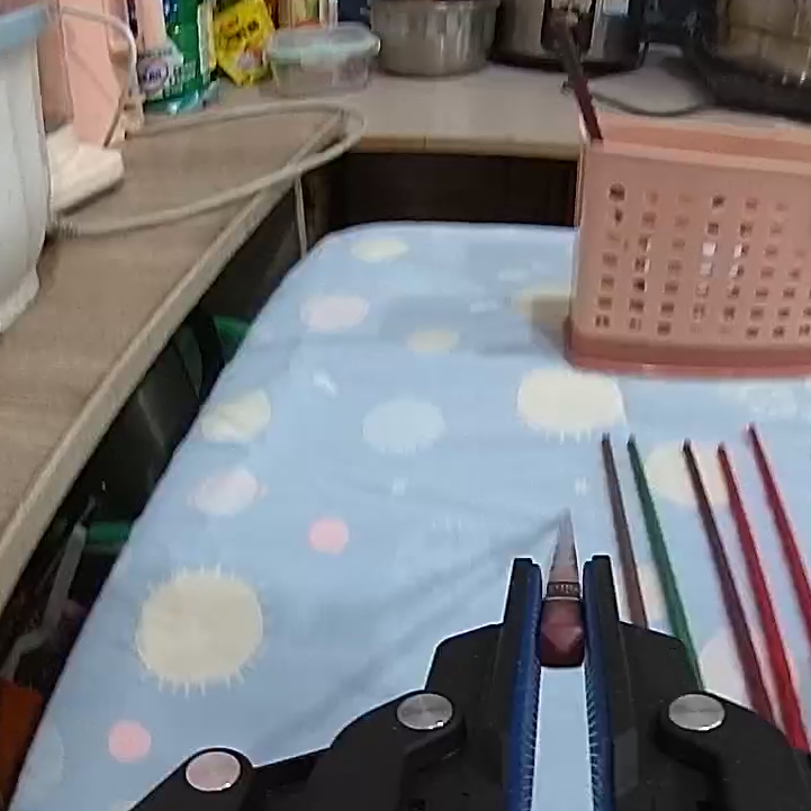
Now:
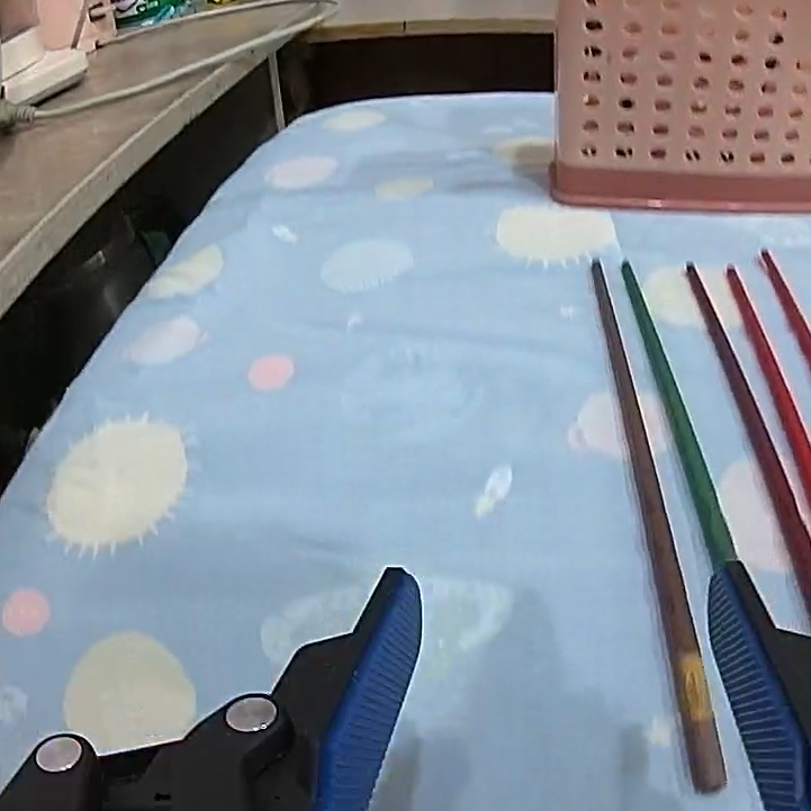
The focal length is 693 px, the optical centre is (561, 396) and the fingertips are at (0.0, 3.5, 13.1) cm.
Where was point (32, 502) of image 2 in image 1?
[121, 638]
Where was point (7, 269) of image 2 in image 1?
[83, 427]
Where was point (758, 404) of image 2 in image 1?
[736, 579]
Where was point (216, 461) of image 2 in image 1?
[286, 616]
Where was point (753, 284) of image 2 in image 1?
[739, 461]
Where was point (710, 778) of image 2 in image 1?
out of view
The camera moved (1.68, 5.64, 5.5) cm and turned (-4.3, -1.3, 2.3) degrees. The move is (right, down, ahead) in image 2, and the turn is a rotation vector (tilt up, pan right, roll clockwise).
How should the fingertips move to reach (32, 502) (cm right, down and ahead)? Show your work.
In image 1: (121, 638)
Lens distortion: too large to triangulate
Estimated depth: about 21.1 cm
Right of the camera: about -20.8 cm
Down from the camera: about 4.2 cm
Offset = (right, down, depth) - fingertips = (-20.8, 4.2, 21.1) - (0.0, 3.5, 13.1) = (-20.8, 0.7, 8.0) cm
Between the fingers? no
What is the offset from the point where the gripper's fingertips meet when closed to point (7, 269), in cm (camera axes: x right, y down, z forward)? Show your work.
In image 1: (83, 427)
Lens distortion: too large to triangulate
Estimated depth: about 22.1 cm
Right of the camera: about -23.6 cm
Down from the camera: about -5.4 cm
Offset = (right, down, depth) - fingertips = (-23.6, -5.4, 22.1) - (0.0, 3.5, 13.1) = (-23.6, -8.9, 9.0) cm
Between the fingers? no
